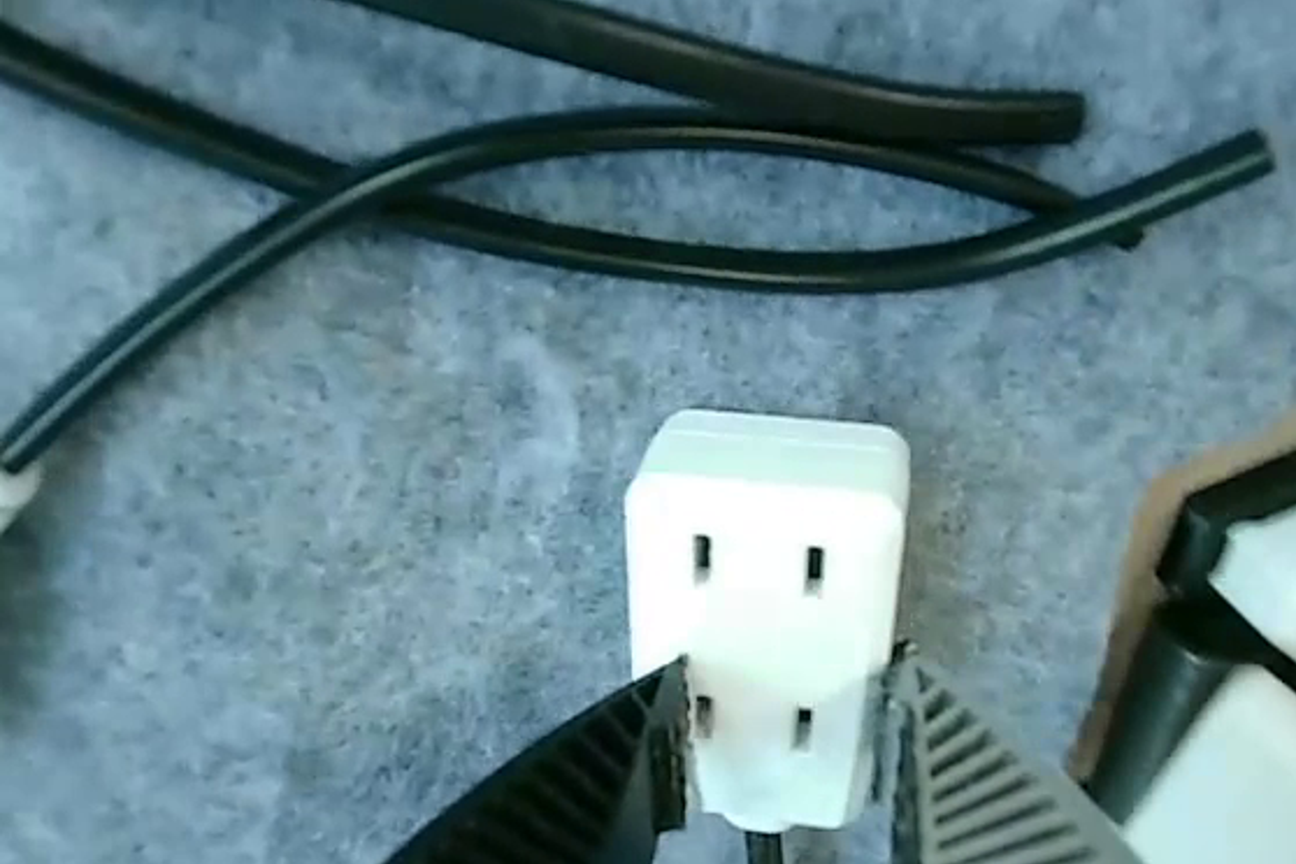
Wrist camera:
1. Teleop here, how wide is the white outlet socket so I can set the jaws in centimetres?
3.4
2. Give an estimate of the overall length of the white outlet socket. (Unit: centimetres)
5.9
3. What's the z-distance of the white outlet socket from the camera in centimetres?
13.2
